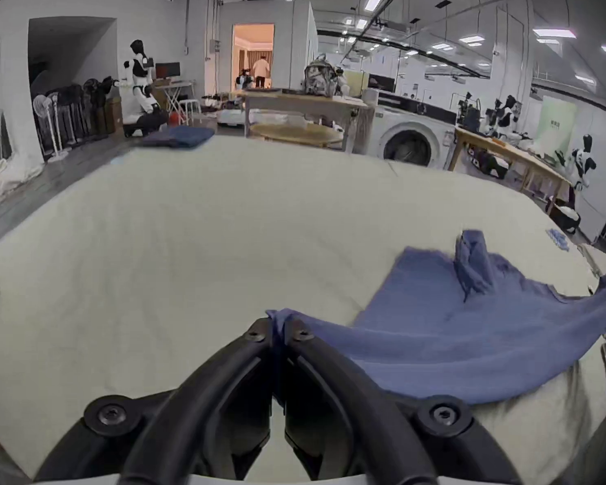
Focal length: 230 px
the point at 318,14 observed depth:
3.917 m
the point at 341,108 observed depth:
1.338 m
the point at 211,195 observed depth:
0.476 m
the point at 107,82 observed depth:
2.414 m
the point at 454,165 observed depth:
1.343 m
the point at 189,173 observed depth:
0.549 m
